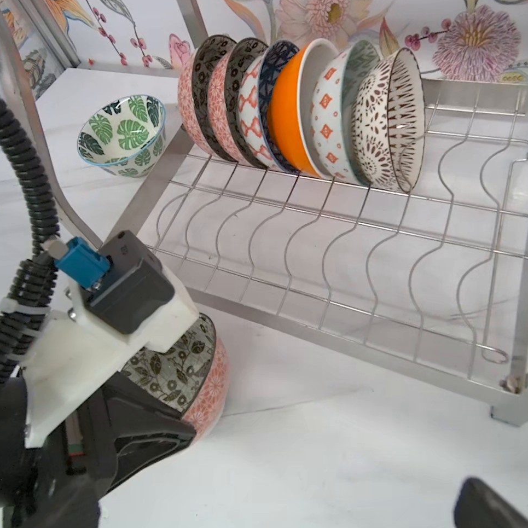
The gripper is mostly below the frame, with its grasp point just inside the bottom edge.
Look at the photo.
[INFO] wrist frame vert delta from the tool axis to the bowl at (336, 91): Up by 9.2 centimeters
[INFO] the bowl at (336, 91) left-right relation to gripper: Right
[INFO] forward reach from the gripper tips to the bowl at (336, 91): 27.4 centimeters
